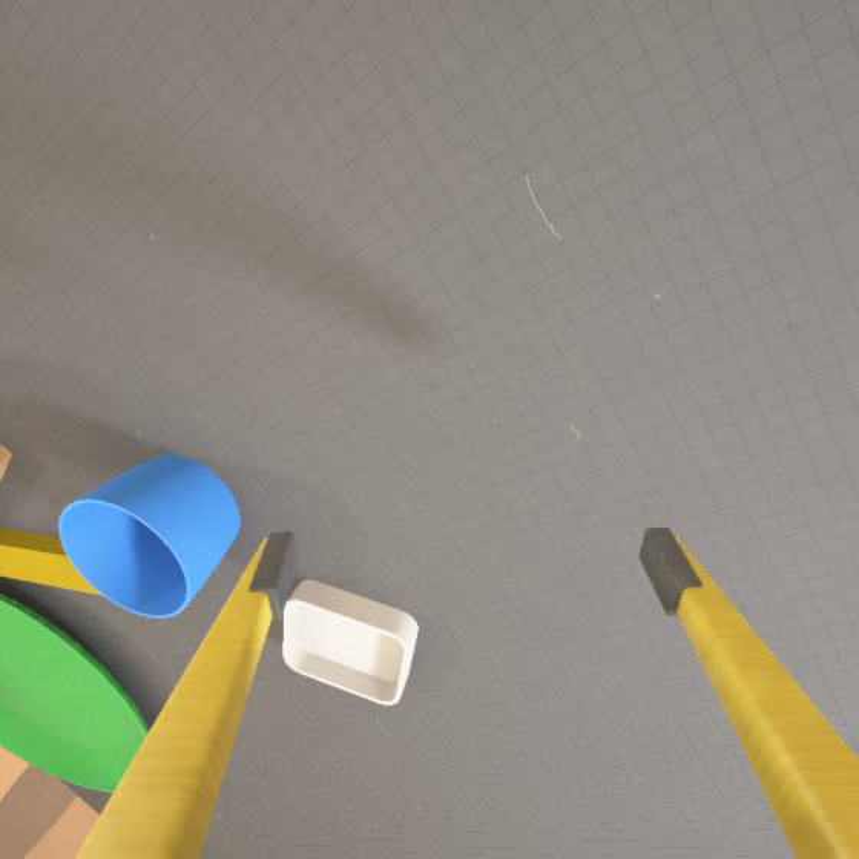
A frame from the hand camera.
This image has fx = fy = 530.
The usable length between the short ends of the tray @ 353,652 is 67 millimeters.
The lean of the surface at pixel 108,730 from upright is 90°.
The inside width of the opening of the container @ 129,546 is 69 millimeters.
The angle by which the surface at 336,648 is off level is 0°.
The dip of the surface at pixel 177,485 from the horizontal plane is 83°.
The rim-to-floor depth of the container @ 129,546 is 46 millimeters.
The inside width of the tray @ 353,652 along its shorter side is 57 millimeters.
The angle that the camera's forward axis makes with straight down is 33°.
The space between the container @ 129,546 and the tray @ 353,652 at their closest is 42 millimeters.
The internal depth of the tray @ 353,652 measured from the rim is 13 millimeters.
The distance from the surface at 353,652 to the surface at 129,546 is 139 millimeters.
